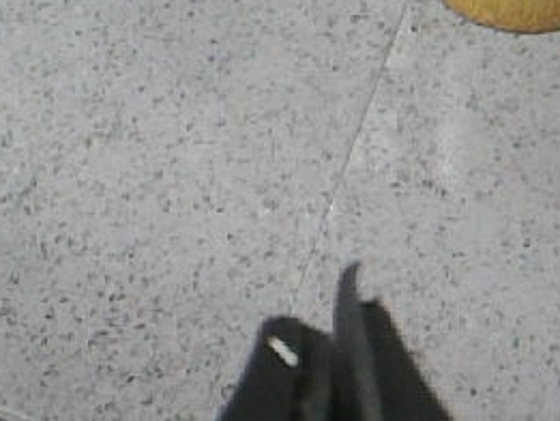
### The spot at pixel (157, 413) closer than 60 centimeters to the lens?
yes

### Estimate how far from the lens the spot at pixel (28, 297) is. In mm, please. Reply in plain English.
The depth of the spot at pixel (28, 297) is 348 millimeters.

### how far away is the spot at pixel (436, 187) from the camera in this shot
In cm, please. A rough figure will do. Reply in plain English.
The camera sees the spot at pixel (436, 187) at a depth of 36 centimeters.

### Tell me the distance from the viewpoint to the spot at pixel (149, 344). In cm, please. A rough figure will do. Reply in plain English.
The camera sees the spot at pixel (149, 344) at a depth of 34 centimeters.

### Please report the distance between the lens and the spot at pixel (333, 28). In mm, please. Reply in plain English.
Along the camera's viewing axis, the spot at pixel (333, 28) is 391 millimeters out.

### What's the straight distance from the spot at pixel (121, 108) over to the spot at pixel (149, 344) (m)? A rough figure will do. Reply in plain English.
The direct distance between the spot at pixel (121, 108) and the spot at pixel (149, 344) works out to 0.09 meters.

